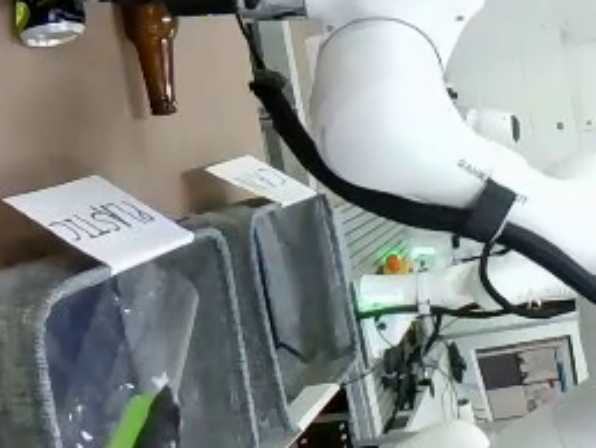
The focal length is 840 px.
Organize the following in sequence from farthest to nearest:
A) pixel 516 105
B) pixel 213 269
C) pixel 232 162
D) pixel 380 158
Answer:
1. pixel 516 105
2. pixel 232 162
3. pixel 213 269
4. pixel 380 158

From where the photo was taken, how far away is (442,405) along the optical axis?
104.92 inches

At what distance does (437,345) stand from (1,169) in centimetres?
244.5

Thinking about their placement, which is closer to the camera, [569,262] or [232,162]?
[569,262]

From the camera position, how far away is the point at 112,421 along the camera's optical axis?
677mm

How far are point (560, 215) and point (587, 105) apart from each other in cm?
278.9

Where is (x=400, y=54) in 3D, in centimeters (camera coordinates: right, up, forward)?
(6.7, 11.2, 54.3)

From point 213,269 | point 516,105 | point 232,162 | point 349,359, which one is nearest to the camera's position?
point 213,269

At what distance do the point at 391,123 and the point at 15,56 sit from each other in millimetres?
301

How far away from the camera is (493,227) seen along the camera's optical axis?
1.870 feet

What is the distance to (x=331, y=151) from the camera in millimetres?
560

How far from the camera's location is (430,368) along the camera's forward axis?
2.682 metres

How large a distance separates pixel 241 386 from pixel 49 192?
0.250m

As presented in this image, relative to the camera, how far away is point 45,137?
2.133ft

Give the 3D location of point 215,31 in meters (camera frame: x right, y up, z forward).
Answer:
(-0.104, 0.241, 1.029)

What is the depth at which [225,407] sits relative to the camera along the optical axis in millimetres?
733

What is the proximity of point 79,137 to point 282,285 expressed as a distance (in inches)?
16.33

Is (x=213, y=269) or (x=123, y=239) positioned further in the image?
(x=213, y=269)

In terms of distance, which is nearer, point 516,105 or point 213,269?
point 213,269

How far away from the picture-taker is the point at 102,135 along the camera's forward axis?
2.418 ft

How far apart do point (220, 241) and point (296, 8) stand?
0.717ft

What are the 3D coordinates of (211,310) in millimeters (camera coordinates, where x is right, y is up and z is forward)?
(-75, -75, 722)

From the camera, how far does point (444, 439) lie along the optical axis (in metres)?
0.987
